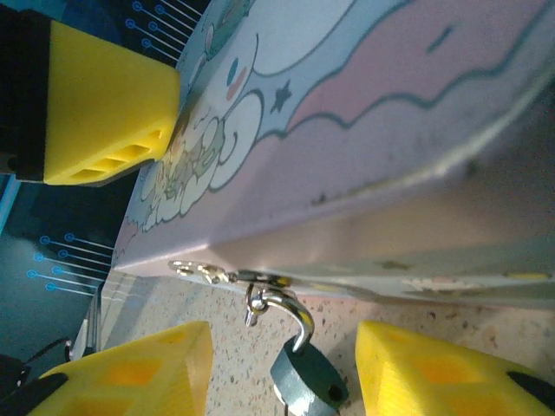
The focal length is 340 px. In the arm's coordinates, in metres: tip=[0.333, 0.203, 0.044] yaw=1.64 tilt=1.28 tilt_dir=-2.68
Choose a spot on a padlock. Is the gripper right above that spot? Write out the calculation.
Padlock: pixel (308, 377)
Spot straight below the gripper: (374, 356)
Offset right in the image ≈ -0.010 m
Offset up in the image ≈ -0.006 m
Image right, in the arm's axes = (cos(yaw), sin(yaw)) = (cos(1.64), sin(1.64)) = (-0.069, 0.998)
Image up, in the arm's axes = (-sin(yaw), cos(yaw)) = (-0.998, -0.069)
Move = offset right × image right + offset up × image up = -0.010 × (-0.069, 0.998) + (-0.006) × (-0.998, -0.069) = (0.007, -0.010) m
Target = tip + move = (0.333, 0.203) + (0.007, -0.010) = (0.340, 0.193) m
Length of the move = √(0.007² + (-0.010)²) = 0.012 m
Lined up (within 0.02 m)? 0.012 < 0.02, so yes
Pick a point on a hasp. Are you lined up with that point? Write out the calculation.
Hasp: pixel (204, 272)
Spot straight below the gripper: (374, 356)
Offset right in the image ≈ -0.002 m
Offset up in the image ≈ 0.013 m
Image right, in the arm's axes = (cos(yaw), sin(yaw)) = (cos(1.64), sin(1.64)) = (-0.069, 0.998)
Image up, in the arm's axes = (-sin(yaw), cos(yaw)) = (-0.998, -0.069)
Move = offset right × image right + offset up × image up = -0.002 × (-0.069, 0.998) + 0.013 × (-0.998, -0.069) = (-0.013, -0.003) m
Target = tip + move = (0.333, 0.203) + (-0.013, -0.003) = (0.320, 0.200) m
Length of the move = √((-0.013)² + (-0.003)²) = 0.013 m
Lined up (within 0.02 m)? 0.013 < 0.02, so yes
